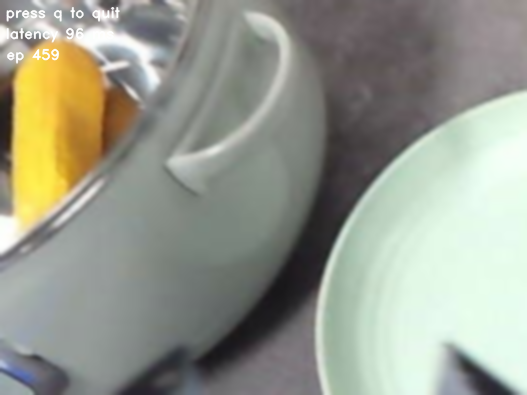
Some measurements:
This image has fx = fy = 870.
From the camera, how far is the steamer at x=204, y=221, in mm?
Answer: 350
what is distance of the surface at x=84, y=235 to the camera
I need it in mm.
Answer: 320
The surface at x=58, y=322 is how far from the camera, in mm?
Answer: 341
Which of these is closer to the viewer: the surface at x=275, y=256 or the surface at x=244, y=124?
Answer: surface at x=244, y=124
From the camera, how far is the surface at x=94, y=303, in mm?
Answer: 341
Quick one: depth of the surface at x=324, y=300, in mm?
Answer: 378
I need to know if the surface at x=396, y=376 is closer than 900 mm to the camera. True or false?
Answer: true
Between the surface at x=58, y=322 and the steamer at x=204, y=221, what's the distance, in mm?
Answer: 67
